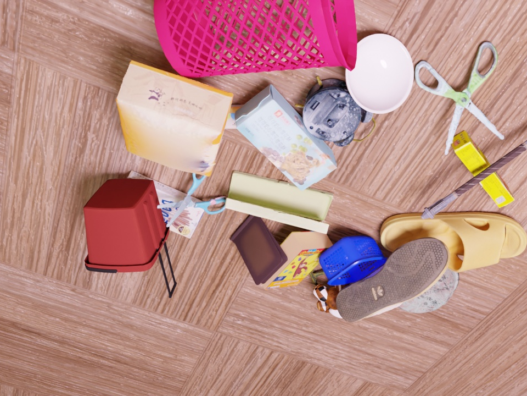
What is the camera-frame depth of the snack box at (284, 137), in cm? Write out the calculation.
Edge pixels: (249, 100), (321, 179)
Physical size across the view ≈ 17.0 cm
Size in the image = √((321 − 249)² + (179 − 100)²) = 107 px
Focal length ≈ 500 px
Depth = focal length × physical size ÷ size in the image = 500 × 17.0 ÷ 107 = 79.4 cm
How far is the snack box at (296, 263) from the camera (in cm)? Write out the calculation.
Edge pixels: (260, 285), (327, 235)
Physical size across the view ≈ 15.8 cm
Size in the image = √((327 − 260)² + (285 − 235)²) = 84 px
Depth = focal length × physical size ÷ size in the image = 500 × 15.8 ÷ 84 = 94.0 cm
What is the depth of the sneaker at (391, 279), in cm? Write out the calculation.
Edge pixels: (337, 317), (441, 241)
Physical size across the view ≈ 23.4 cm
Size in the image = √((441 − 337)² + (317 − 241)²) = 129 px
Depth = focal length × physical size ÷ size in the image = 500 × 23.4 ÷ 129 = 90.7 cm
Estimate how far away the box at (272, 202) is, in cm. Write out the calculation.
Edge pixels: (228, 188), (327, 213)
Physical size across the view ≈ 18.3 cm
Size in the image = √((327 − 228)² + (213 − 188)²) = 102 px
Depth = focal length × physical size ÷ size in the image = 500 × 18.3 ÷ 102 = 89.7 cm
